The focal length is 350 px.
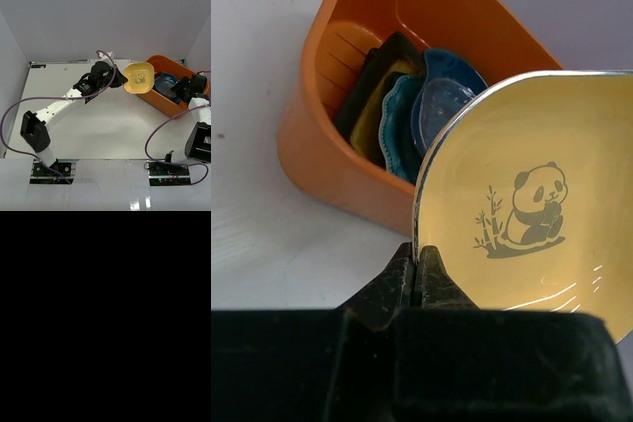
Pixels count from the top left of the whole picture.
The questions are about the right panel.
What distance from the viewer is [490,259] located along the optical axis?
0.177 m

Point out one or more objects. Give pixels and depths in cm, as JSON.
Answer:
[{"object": "yellow plate", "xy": [554, 202], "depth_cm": 17.9}, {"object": "bin", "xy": [326, 158], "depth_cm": 27.1}]

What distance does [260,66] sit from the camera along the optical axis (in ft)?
1.272

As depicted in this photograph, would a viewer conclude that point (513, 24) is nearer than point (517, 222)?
No

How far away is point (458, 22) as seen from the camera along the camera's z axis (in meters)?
0.430

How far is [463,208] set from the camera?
0.529ft

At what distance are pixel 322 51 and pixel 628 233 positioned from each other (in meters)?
0.375

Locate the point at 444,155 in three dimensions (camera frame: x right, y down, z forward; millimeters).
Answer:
(10, -23, 145)

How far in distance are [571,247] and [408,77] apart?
28.8cm

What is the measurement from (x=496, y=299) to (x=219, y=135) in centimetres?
31.9

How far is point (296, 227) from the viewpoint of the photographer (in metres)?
0.379

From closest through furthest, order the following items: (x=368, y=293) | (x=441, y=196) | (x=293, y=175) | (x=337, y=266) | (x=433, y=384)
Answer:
(x=433, y=384), (x=368, y=293), (x=441, y=196), (x=293, y=175), (x=337, y=266)

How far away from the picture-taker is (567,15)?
491mm

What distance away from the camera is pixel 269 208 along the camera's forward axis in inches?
14.40

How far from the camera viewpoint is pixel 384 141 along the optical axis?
0.363 m

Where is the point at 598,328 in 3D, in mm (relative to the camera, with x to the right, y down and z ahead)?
(17, 12, 33)

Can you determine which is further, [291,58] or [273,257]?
[291,58]
